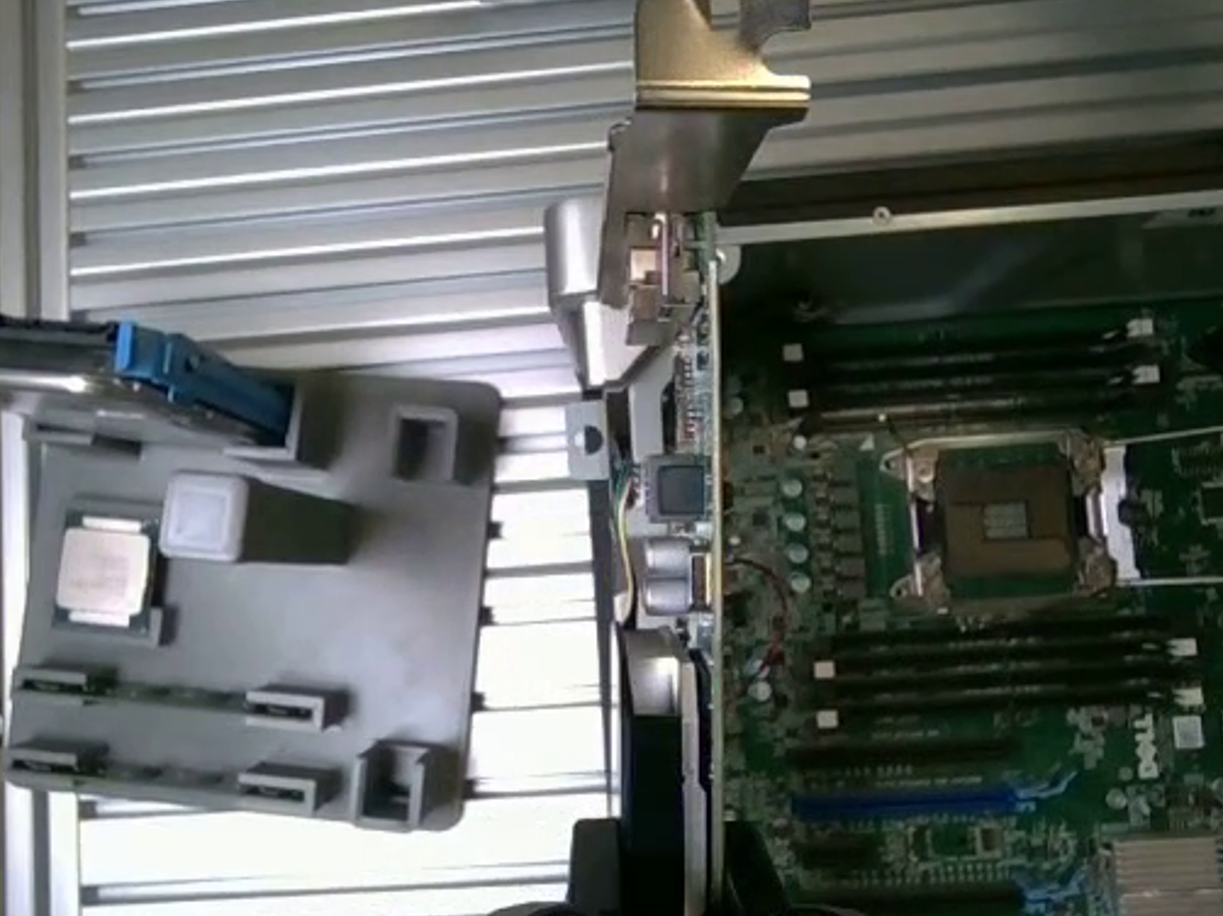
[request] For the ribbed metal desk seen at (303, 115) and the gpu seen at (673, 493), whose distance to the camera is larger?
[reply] ribbed metal desk
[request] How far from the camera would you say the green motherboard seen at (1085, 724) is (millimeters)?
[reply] 406
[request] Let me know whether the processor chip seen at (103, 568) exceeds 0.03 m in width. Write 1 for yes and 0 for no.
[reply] 1
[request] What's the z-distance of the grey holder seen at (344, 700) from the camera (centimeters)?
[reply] 44.4
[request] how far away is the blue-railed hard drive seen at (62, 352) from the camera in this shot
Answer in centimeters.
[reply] 30.7
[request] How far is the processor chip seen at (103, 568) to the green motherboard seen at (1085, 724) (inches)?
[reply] 17.4
